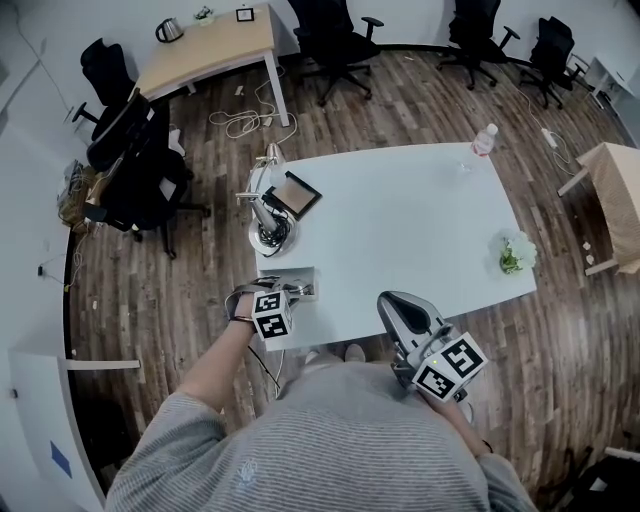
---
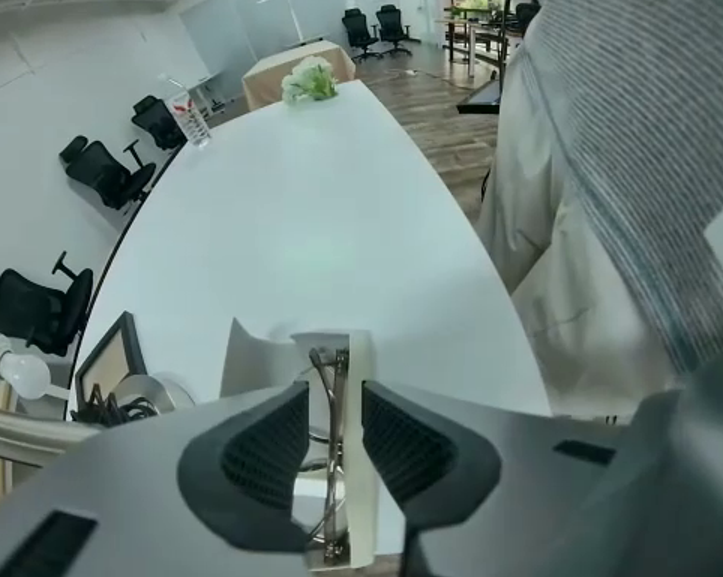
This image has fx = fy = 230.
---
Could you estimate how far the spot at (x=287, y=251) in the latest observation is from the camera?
about 238 mm
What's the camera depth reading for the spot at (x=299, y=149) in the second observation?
about 345 mm
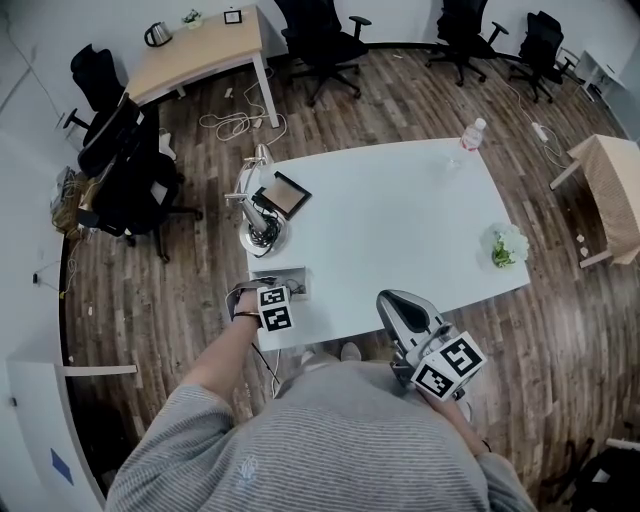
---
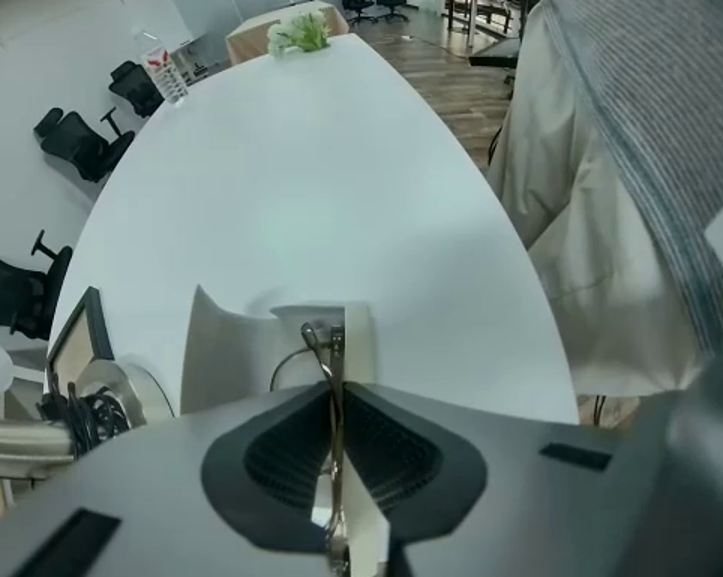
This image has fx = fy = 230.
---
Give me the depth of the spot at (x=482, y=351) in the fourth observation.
about 134 mm
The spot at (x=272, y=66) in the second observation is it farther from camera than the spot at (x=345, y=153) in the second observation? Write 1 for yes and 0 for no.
1
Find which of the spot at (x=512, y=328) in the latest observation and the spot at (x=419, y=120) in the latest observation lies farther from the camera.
the spot at (x=419, y=120) in the latest observation
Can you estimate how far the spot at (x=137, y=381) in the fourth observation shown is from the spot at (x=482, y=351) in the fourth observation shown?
about 244 mm
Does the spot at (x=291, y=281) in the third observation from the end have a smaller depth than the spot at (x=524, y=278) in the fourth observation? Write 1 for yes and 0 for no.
0
